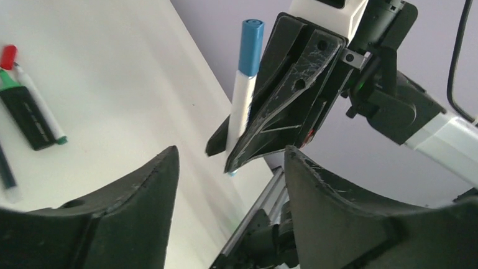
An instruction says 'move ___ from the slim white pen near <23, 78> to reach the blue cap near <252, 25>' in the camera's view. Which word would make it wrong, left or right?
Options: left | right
left
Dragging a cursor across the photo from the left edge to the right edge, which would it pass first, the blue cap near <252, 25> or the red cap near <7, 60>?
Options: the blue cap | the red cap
the red cap
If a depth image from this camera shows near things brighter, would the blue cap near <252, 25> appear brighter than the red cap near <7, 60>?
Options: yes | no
yes
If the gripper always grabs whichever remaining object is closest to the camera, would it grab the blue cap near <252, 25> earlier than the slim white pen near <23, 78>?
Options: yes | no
yes
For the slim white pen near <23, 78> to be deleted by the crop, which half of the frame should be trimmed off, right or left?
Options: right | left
left
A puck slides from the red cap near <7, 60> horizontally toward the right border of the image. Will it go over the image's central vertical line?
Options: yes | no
yes
